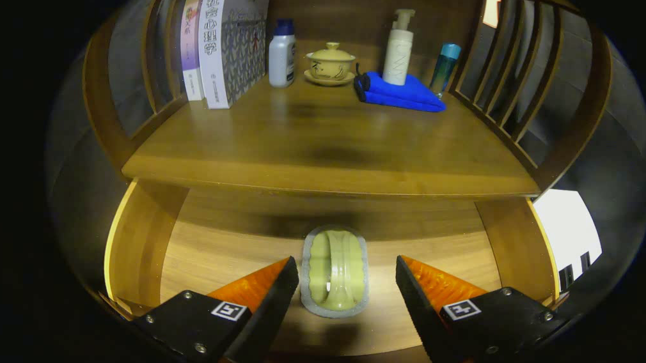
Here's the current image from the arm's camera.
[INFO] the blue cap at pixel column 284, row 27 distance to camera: 21 cm
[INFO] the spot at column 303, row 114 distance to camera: 24 cm
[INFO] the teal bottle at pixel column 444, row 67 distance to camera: 27 cm
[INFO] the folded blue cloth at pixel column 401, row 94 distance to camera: 27 cm
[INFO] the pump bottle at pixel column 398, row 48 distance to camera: 26 cm
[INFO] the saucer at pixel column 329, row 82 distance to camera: 30 cm
